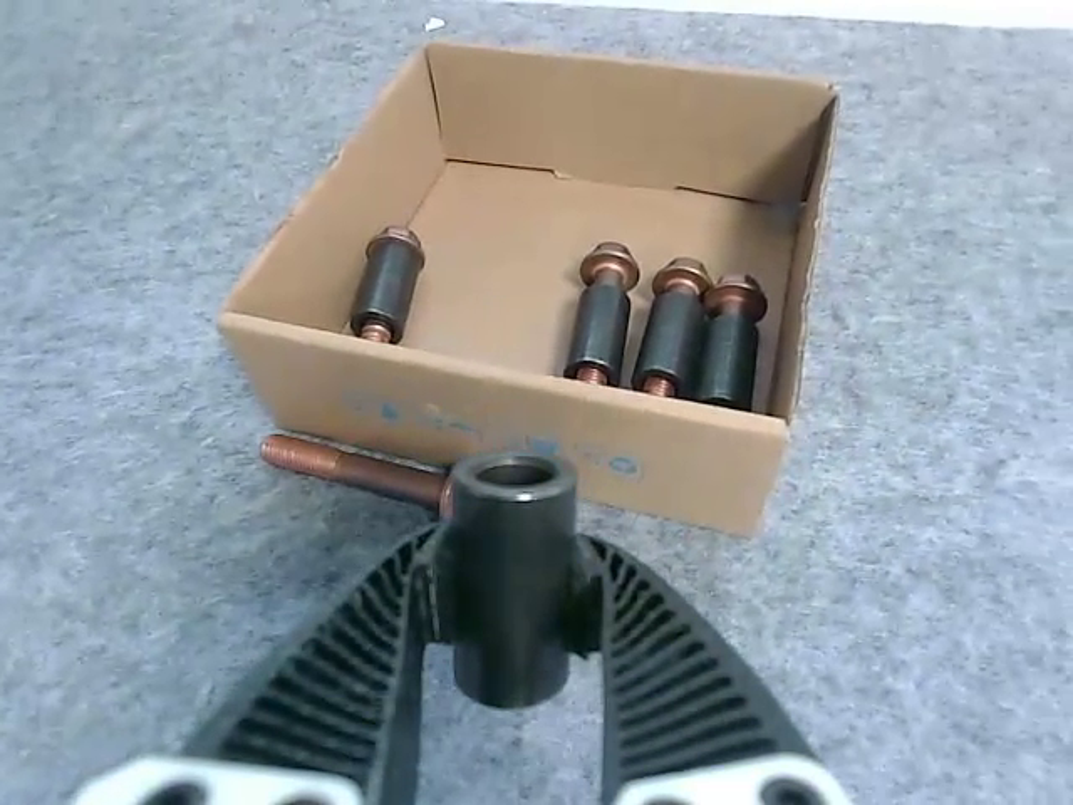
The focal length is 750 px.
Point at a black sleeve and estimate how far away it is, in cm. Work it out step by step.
Location: (508, 567)
Endpoints: (508, 453), (508, 708)
Size in pixels = 708 - 453 = 255 px
Physical size ≈ 3.7 cm
Distance from the camera = focal length × physical size / size in pixels = 750 × 3.7 / 255 = 10.9 cm
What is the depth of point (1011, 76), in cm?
35.0
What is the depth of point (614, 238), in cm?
29.1
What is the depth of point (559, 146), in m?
0.305
